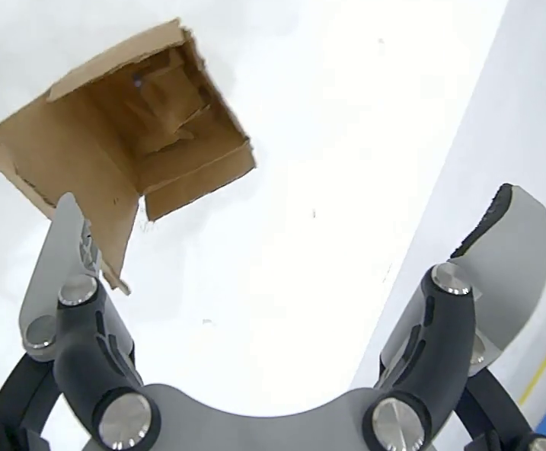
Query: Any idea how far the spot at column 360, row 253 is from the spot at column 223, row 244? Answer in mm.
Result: 160 mm
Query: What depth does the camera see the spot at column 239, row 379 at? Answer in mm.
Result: 444 mm
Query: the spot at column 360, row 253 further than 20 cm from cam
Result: yep
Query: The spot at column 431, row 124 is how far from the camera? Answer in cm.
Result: 37.9 cm
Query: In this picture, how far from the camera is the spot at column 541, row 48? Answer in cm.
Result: 119.0 cm
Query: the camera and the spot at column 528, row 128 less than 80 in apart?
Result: yep
